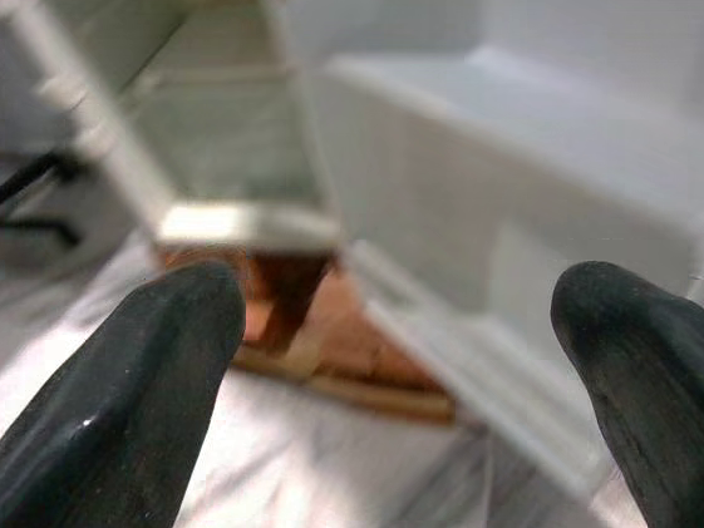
Q1. distance camera the surface at 132,460
A1. ~6.4 centimetres.

Q2. Is the surface at 399,330 out past 100 centimetres from the camera? Yes or no?
A2. No.

Q3. How far is the surface at 503,3 away from the surface at 156,326?
A3. ~33.9 centimetres.

Q4. Which one's further back, the surface at 503,3 or the surface at 668,205?
A4. The surface at 503,3.

Q5. What is the Euclidean distance between the surface at 132,460 and the surface at 399,330?
A5. ~55.8 centimetres.

Q6. How far from the camera would you say the surface at 156,326 is?
A6. ~7.0 centimetres.

